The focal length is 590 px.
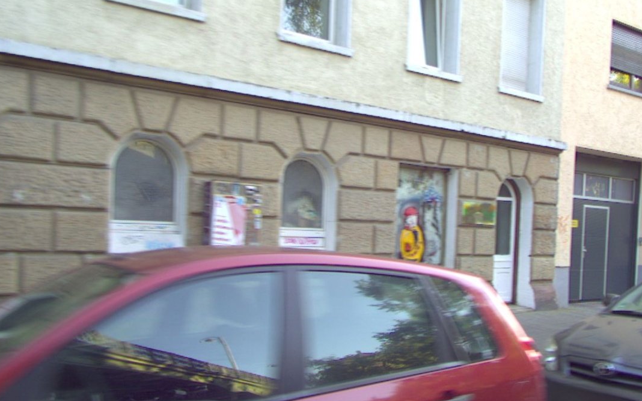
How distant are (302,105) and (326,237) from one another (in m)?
1.83

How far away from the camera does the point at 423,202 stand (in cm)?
989

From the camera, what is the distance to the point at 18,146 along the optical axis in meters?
6.24

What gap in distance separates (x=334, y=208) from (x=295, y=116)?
137cm

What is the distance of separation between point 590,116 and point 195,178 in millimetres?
8545

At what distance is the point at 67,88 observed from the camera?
258 inches

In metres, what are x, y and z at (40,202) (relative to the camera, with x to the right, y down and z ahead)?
(-3.00, 0.02, 6.32)

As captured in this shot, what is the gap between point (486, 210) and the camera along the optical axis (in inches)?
404

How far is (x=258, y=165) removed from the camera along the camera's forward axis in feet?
25.7

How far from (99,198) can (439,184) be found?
567 centimetres

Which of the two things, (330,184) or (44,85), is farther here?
(330,184)

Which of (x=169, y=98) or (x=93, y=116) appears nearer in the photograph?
(x=93, y=116)

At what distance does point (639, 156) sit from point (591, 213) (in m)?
1.68

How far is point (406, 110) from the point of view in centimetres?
916

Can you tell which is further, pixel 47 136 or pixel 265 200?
pixel 265 200

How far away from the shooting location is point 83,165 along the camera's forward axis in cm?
666

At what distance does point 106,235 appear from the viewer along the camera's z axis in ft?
22.5

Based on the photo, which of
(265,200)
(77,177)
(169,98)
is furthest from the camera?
(265,200)

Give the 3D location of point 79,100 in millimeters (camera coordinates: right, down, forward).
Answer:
(-2658, -1051, 6587)

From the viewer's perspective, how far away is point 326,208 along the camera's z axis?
340 inches

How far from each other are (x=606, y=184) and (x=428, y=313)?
1276cm

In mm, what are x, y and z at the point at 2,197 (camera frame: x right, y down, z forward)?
(-3310, -24, 6137)

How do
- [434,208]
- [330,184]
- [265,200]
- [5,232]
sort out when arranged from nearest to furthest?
[5,232] → [265,200] → [330,184] → [434,208]
